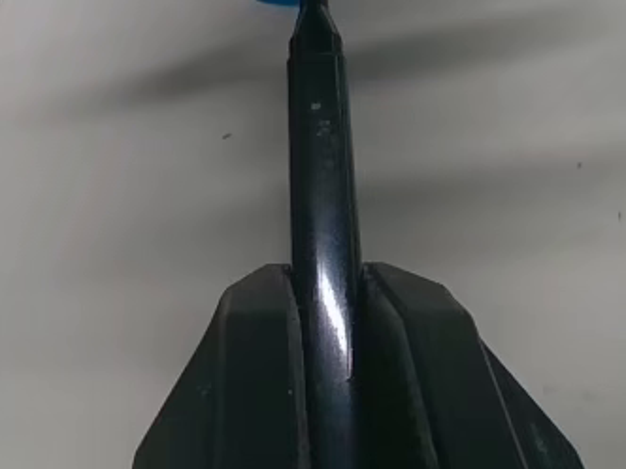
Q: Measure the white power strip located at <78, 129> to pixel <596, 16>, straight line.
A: No white power strip in view.
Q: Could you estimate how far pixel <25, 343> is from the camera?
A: 20.0 cm.
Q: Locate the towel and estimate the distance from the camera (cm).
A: Not visible.
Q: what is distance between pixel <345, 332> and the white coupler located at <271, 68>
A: Not in frame.
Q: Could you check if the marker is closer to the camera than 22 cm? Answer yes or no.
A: Yes.
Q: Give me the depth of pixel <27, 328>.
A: 20.2 cm.
